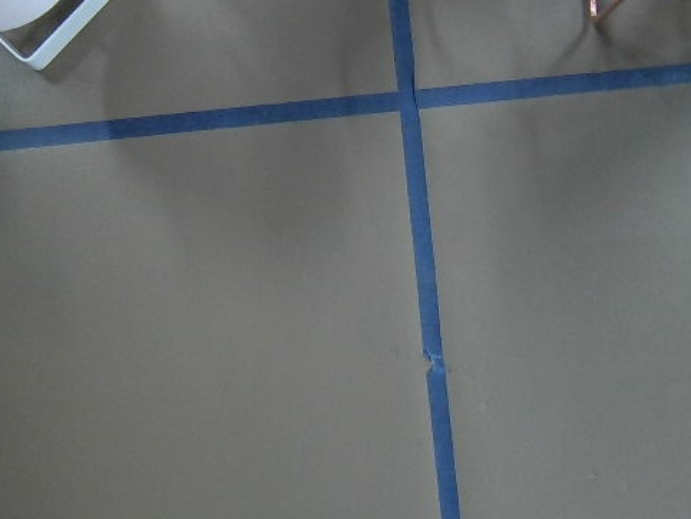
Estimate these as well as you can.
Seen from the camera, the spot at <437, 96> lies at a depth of 13.5 inches.
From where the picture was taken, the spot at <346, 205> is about 13.5 inches away.
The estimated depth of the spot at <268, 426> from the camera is 13.4 inches.
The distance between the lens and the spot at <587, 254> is 13.5 inches.
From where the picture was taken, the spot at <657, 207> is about 13.6 inches away.
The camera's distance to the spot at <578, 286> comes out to 13.5 inches.
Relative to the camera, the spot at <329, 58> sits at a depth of 13.5 inches.
